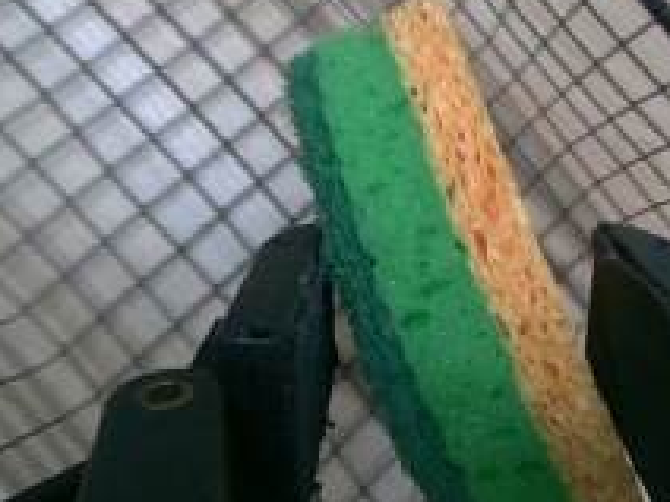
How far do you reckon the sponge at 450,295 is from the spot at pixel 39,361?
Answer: 0.130 meters
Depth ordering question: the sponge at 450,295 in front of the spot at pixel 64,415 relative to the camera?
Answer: yes
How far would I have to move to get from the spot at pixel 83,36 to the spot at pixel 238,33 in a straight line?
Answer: 0.040 meters
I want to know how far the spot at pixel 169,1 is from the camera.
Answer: 0.189 meters
